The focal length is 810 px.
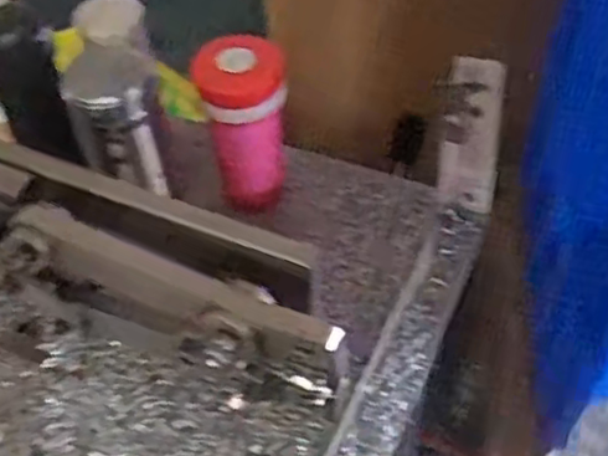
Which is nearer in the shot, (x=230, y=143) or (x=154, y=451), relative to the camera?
(x=154, y=451)

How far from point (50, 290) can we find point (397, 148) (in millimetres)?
419

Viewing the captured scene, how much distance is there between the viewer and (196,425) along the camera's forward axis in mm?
629

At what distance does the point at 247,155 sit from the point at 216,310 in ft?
0.935

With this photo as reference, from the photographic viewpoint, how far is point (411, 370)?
2.196 feet

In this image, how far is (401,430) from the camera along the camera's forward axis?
0.640 m

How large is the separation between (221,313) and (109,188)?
125mm

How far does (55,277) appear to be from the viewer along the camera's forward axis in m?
0.583

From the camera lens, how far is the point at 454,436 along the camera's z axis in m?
1.392

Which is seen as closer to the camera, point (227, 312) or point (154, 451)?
point (227, 312)

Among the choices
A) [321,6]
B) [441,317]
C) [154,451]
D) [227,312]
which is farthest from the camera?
[321,6]

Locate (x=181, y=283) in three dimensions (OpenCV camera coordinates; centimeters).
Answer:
(-7.3, 3.3, 48.2)

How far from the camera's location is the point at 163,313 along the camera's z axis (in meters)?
0.519

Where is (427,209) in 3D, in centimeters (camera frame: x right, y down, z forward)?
(11.6, -1.8, 76.5)

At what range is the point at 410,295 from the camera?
717 millimetres

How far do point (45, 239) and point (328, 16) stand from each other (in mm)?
1048

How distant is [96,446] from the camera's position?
2.081 ft

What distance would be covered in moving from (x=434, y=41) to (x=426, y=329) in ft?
2.722

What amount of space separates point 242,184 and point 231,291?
286 mm

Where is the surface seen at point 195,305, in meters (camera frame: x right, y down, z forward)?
(-0.065, 0.046, 0.482)

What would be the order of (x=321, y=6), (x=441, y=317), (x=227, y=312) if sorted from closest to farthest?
(x=227, y=312) → (x=441, y=317) → (x=321, y=6)

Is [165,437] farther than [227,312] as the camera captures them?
Yes

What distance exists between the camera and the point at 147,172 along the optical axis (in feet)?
2.171
